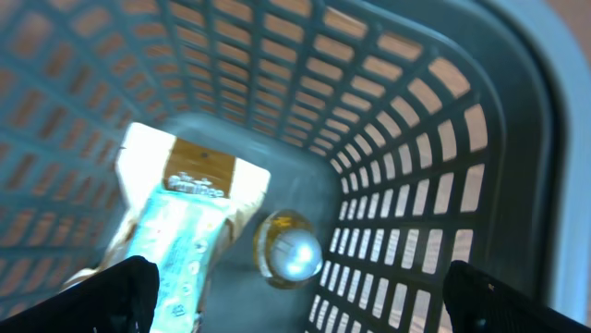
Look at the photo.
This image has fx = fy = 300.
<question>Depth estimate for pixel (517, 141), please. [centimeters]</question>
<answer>Looks like 13.9 centimeters.</answer>
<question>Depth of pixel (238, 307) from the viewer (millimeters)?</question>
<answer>That's 319 millimeters.</answer>
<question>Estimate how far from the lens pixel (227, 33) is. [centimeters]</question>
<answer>20.3 centimeters, roughly.</answer>
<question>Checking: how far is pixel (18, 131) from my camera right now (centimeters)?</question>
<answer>18.3 centimeters.</answer>
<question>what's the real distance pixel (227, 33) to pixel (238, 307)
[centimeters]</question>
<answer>I get 26.7 centimeters.</answer>
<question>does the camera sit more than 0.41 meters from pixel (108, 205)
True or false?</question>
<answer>False.</answer>
